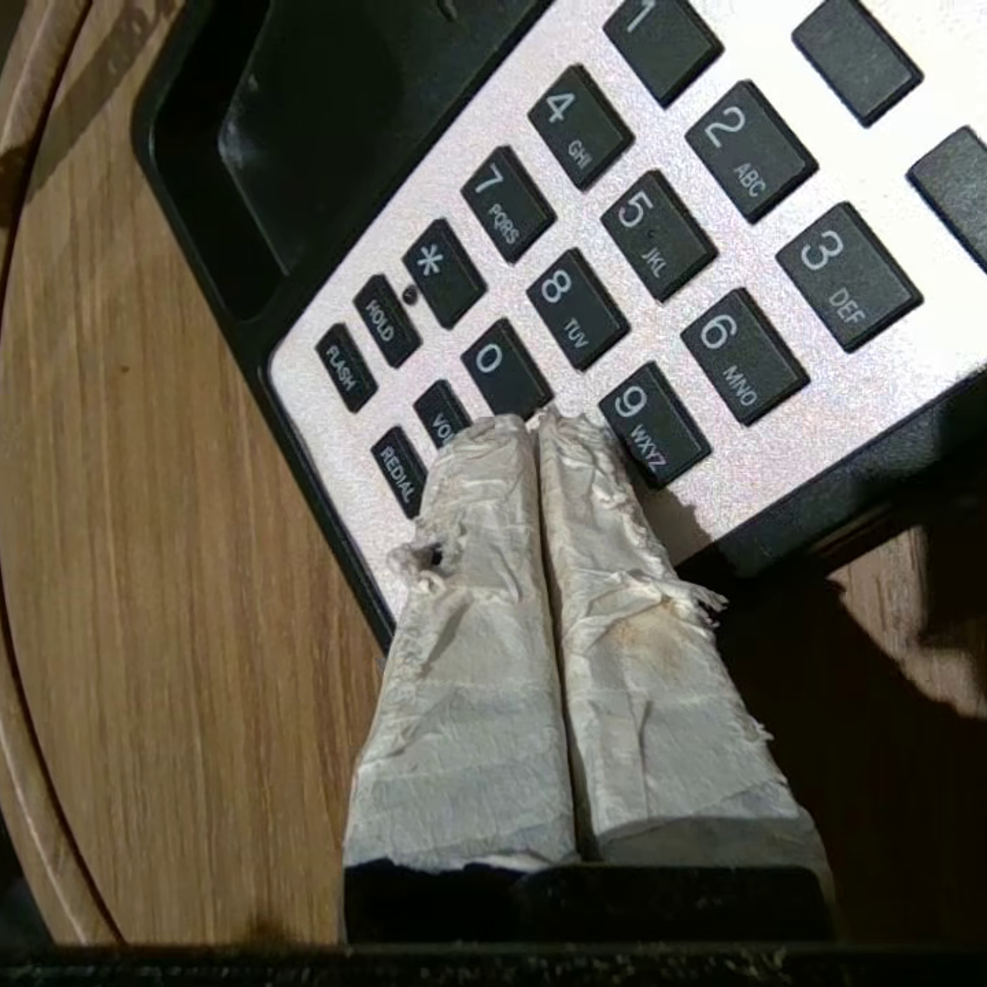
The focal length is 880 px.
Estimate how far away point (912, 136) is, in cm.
10.0
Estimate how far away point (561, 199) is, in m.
0.131
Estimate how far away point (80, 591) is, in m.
0.259
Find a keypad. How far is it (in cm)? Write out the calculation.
Location: (658, 248)
Endpoints: (625, 191), (689, 279)
Size in pixels = sqrt((689 - 625)**2 + (279 - 191)**2) = 109 px
True size ~ 1.6 cm
Depth = focal length * true size / size in pixels = 880 * 1.6 / 109 = 12.9 cm
